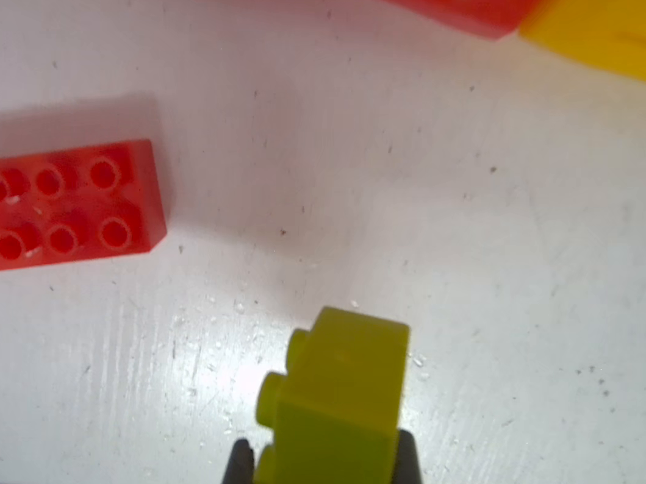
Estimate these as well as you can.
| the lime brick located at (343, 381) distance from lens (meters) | 0.073 |
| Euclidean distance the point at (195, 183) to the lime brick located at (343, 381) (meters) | 0.086 |
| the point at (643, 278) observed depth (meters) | 0.159 |
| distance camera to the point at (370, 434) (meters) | 0.068 |
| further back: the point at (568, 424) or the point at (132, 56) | point at (568, 424) |
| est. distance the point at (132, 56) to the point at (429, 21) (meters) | 0.092 |
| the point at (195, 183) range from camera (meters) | 0.133 |
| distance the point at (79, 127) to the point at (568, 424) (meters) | 0.202 |
